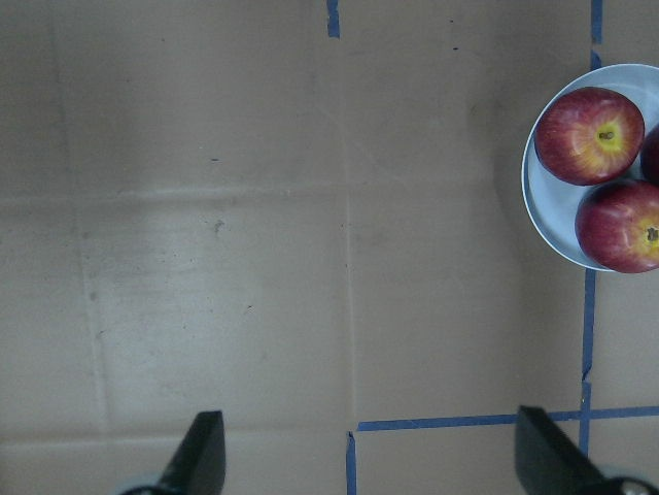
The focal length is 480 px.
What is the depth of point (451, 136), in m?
0.437
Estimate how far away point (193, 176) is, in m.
0.441
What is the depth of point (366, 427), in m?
0.480
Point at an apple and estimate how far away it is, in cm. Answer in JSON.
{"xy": [591, 131], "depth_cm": 36.7}
